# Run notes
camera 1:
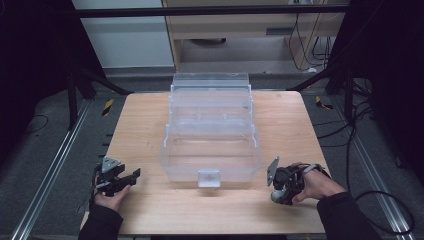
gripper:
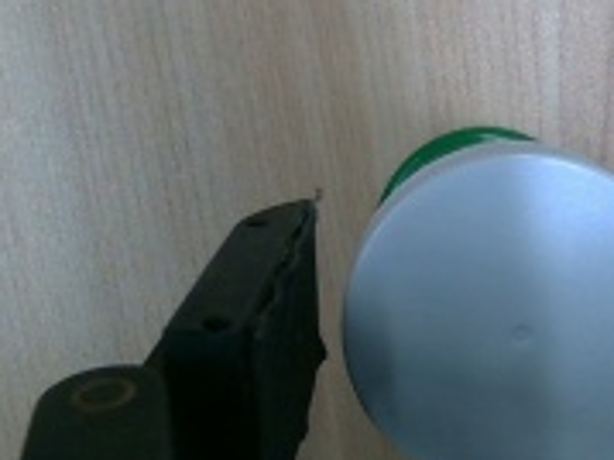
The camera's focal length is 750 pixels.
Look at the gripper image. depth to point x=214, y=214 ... 14.2 cm.
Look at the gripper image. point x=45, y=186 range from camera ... 14.6 cm.
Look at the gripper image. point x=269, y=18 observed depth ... 13.3 cm.
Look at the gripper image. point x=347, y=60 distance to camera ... 13.2 cm.
